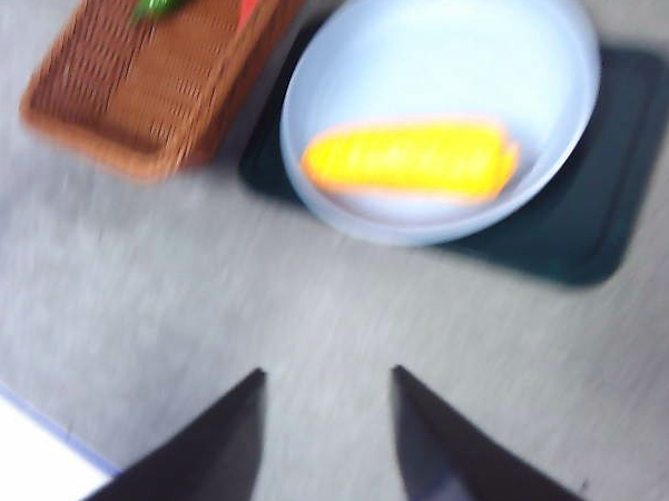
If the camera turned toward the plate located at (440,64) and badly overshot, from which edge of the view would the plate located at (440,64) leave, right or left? left
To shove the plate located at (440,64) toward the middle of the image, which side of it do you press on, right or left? right
